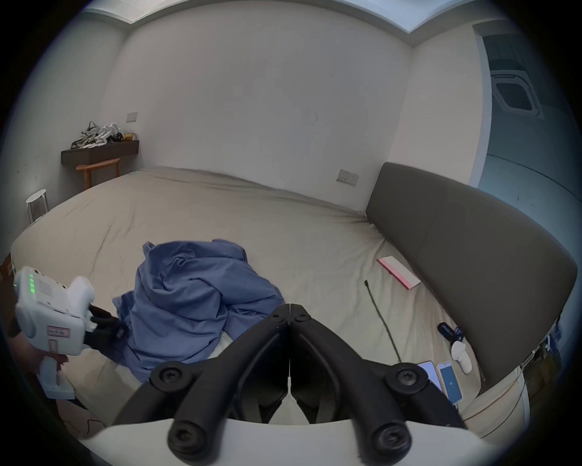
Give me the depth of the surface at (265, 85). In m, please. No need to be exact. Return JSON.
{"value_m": 0.98}

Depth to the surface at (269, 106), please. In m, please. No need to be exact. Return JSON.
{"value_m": 1.06}

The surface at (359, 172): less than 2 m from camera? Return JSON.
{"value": true}

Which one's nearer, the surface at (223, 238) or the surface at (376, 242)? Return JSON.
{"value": "surface at (223, 238)"}

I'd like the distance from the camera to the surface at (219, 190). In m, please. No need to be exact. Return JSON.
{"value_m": 0.99}

